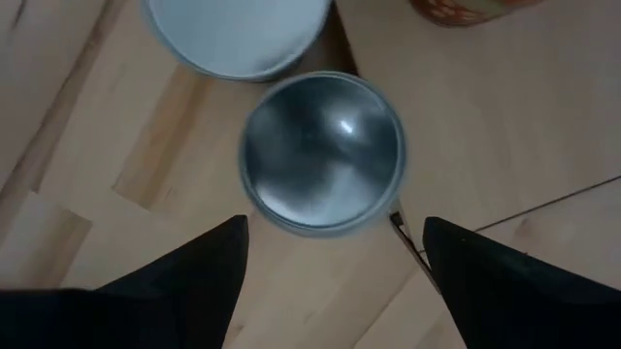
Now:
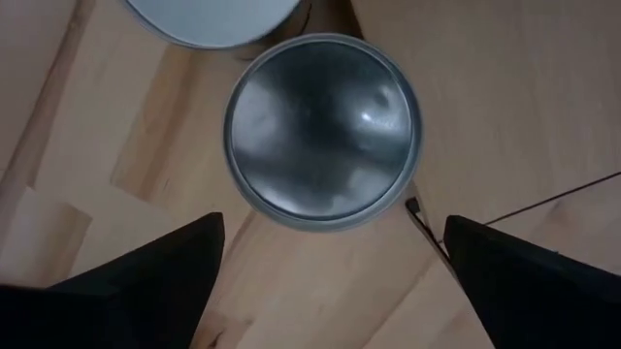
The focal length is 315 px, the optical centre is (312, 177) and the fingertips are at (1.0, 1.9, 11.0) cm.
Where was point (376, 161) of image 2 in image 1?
[367, 176]
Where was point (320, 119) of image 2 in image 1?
[319, 138]
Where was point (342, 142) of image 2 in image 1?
[338, 158]
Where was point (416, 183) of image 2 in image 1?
[400, 199]
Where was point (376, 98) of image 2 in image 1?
[368, 122]
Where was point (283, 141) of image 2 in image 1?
[287, 156]
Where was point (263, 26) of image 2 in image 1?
[276, 61]
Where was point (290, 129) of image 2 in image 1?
[293, 146]
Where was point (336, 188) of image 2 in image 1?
[332, 199]
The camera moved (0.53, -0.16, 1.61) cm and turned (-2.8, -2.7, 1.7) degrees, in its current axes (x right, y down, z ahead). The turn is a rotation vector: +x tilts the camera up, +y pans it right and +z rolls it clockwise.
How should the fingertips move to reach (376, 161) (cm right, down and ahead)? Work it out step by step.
Match in image 1: (367, 176)
Lens distortion: small
Corrected for the turn = (367, 176) rotated by (2.8, 2.7, -1.7) degrees = (382, 159)
Parallax in x = 382 - 376 = 6 px, too small to triangulate
Estimated depth ~ 10.3 cm
Right of the camera = (x - centre x) * depth / focal length = (376 - 312) * 10.3 / 315 = 2.1 cm
Down from the camera = (y - centre y) * depth / focal length = (161 - 177) * 10.3 / 315 = -0.5 cm
From the fingertips = (right, down, depth) - fingertips = (2.1, -0.5, 10.3) - (1.0, 1.9, 11.0) = (1.1, -2.4, -0.7) cm
Is that point where the fingertips would close? no
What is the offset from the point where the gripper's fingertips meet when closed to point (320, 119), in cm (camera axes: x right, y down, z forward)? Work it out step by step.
Match in image 1: (319, 138)
Lens distortion: small
Corrected for the turn = (319, 138) rotated by (2.8, 2.7, -1.7) degrees = (333, 122)
Parallax in x = 333 - 320 = 13 px
Pixels from centre = 333 - 312 = 21 px
Depth = (focal length * move right - pixels from centre * move ahead) / parallax = (315 * 0.53 - 21 * 1.61) / 13 = (166.95 - 33.81) / 13 = 133.14 / 13 = 10.2 cm
Right of the camera = (x - centre x) * depth / focal length = (320 - 312) * 10.2 / 315 = 0.3 cm
Down from the camera = (y - centre y) * depth / focal length = (119 - 177) * 10.2 / 315 = -1.9 cm
From the fingertips = (right, down, depth) - fingertips = (0.3, -1.9, 10.2) - (1.0, 1.9, 11.0) = (-0.7, -3.8, -0.8) cm
Is that point where the fingertips would close? no
